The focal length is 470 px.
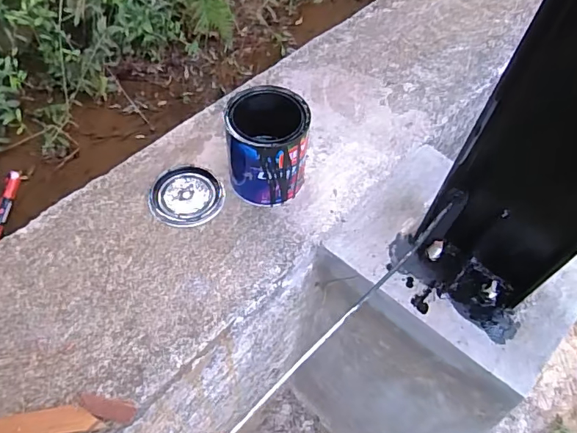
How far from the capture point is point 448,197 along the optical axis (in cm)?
55.5

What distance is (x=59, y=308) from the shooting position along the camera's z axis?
22.31 inches

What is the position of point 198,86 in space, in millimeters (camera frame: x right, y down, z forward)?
(-343, -494, 1805)

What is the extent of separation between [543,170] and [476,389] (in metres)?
0.310

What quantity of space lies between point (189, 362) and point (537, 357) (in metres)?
0.420

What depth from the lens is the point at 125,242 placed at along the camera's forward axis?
0.622 m

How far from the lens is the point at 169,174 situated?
0.682 m

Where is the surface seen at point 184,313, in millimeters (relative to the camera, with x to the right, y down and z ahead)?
(-126, 117, 572)

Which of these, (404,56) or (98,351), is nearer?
(98,351)

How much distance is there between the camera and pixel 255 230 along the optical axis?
645 millimetres

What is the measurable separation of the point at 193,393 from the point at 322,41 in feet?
2.150

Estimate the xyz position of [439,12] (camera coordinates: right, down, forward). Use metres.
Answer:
(0.311, -0.419, 0.972)

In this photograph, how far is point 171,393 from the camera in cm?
54.5

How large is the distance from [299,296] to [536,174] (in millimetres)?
375

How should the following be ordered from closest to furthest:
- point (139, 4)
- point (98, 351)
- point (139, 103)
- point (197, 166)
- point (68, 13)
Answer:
point (98, 351), point (197, 166), point (68, 13), point (139, 4), point (139, 103)

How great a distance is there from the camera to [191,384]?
57.9cm

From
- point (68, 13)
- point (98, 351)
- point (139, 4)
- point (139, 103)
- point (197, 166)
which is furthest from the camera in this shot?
point (139, 103)

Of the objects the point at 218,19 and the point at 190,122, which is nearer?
the point at 190,122

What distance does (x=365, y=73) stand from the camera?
0.852 meters

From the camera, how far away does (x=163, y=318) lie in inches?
22.31

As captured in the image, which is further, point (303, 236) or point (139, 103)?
point (139, 103)

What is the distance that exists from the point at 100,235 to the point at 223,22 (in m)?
1.333

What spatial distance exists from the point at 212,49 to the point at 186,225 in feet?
4.816
